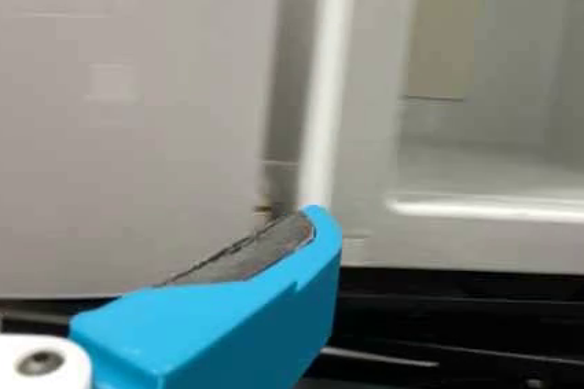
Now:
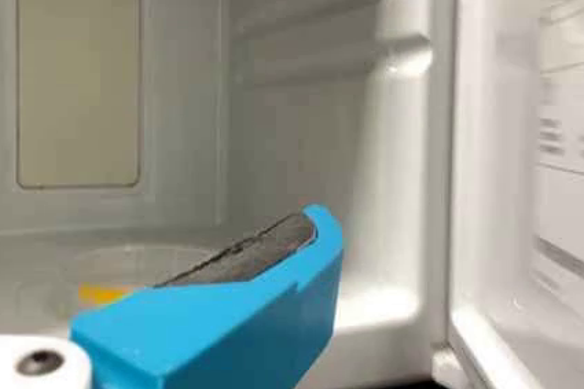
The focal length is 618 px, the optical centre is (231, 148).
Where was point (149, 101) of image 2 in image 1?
[494, 24]
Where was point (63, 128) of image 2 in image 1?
[418, 43]
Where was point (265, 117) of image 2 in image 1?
out of view
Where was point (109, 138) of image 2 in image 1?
[455, 55]
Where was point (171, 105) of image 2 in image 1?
[514, 29]
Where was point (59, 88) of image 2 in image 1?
[420, 8]
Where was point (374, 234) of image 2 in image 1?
out of view
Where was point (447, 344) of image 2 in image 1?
out of view
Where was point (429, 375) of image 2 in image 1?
out of view
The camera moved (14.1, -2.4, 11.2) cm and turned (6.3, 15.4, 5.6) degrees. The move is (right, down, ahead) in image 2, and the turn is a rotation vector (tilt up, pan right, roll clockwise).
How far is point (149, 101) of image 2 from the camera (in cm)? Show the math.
Match in image 1: (494, 24)
Lens distortion: small
With the camera's turn undone = (494, 24) rotated by (-6.3, -15.4, -5.6) degrees = (303, 85)
Shift in x = 303 - 149 = 154 px
Pixels from centre = 303 - 231 = 72 px
Depth = (focal length * move right - pixels from centre * move ahead) / shift = (618 * 14.1 - 72 * 11.2) / 154 = (8713.8 - 806.4) / 154 = 7907.4 / 154 = 51.3 cm
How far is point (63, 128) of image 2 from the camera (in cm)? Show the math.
Match in image 1: (418, 43)
Lens distortion: small
With the camera's turn undone = (418, 43) rotated by (-6.3, -15.4, -5.6) degrees = (238, 106)
Shift in x = 238 - 63 = 175 px
Pixels from centre = 238 - 231 = 7 px
Depth = (focal length * move right - pixels from centre * move ahead) / shift = (618 * 14.1 - 7 * 11.2) / 175 = (8713.8 - 78.4) / 175 = 8635.4 / 175 = 49.3 cm
